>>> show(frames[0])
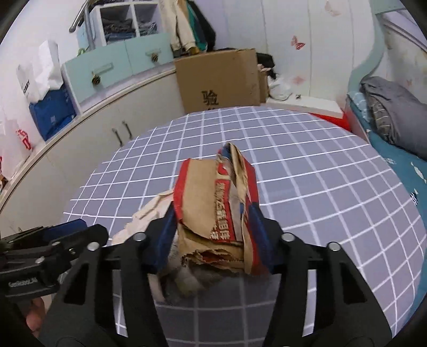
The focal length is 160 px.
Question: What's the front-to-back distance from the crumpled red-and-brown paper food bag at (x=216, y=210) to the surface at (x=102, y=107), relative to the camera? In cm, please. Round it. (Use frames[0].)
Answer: 50

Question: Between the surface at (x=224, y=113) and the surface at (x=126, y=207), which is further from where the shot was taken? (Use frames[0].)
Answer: surface at (x=224, y=113)

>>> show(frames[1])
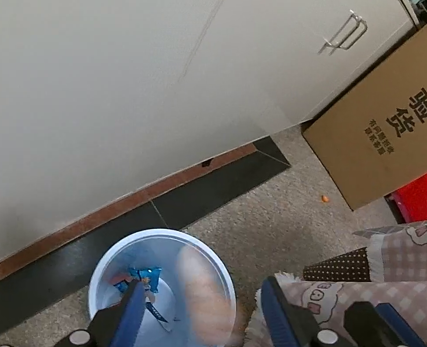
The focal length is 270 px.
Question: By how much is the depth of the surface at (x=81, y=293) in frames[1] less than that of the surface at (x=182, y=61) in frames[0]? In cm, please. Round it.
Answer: 30

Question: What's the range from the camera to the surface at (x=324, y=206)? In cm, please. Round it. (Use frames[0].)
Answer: 15

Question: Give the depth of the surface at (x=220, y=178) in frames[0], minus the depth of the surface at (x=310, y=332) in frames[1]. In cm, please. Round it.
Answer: 5

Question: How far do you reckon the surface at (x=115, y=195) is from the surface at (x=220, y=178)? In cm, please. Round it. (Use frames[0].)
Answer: 18

